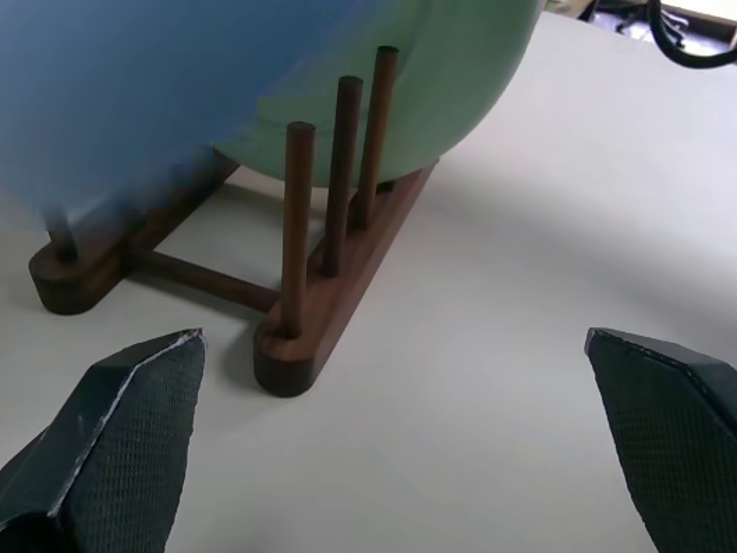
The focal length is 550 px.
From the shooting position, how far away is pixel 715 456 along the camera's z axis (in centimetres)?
6.7

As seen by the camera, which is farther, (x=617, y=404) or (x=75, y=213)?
(x=75, y=213)

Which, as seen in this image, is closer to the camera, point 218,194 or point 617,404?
point 617,404

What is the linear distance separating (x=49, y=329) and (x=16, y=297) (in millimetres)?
22

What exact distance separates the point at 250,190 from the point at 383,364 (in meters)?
0.116

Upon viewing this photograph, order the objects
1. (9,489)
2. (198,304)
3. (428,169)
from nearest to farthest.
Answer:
(9,489) → (198,304) → (428,169)

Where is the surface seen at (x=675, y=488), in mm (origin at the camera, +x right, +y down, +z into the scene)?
(42, 29, 75)

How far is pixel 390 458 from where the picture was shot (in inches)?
6.53

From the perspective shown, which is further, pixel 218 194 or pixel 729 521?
pixel 218 194

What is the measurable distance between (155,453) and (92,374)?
0.047ft

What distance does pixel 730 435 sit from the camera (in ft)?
0.213

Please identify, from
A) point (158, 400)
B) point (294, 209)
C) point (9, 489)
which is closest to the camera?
point (9, 489)

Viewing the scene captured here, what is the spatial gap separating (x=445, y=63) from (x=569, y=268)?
0.114 meters

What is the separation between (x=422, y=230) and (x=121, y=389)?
7.96 inches

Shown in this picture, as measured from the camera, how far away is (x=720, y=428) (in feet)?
0.218

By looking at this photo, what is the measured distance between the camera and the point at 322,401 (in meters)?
0.179

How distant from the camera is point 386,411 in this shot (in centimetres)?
18.0

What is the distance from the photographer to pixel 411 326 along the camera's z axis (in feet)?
0.693

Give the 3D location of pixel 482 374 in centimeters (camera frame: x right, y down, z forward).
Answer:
(4.1, 3.5, 19.7)

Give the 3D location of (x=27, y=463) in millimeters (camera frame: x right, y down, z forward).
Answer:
(-38, 21, 59)

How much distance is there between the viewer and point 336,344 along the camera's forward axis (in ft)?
0.650

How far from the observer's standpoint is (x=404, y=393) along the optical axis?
0.186 meters

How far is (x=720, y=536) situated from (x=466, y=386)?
12.6 centimetres
